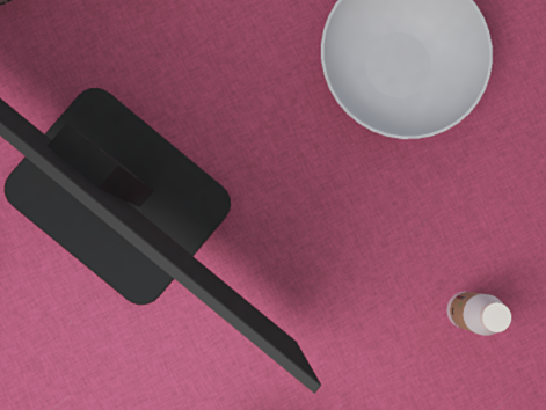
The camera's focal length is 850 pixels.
Q1. Given 200 cm, is the surface at column 431, row 23 nearer the camera than that? True or false?
A1. True.

Q2. Measure the straight-line distance from the bowl at pixel column 406, row 53 to the bottle at pixel column 478, row 313.
A2. 32.4 cm.

Q3. Depth of the bowl at pixel column 406, row 53 from the viewer?
A3. 101.1 cm.

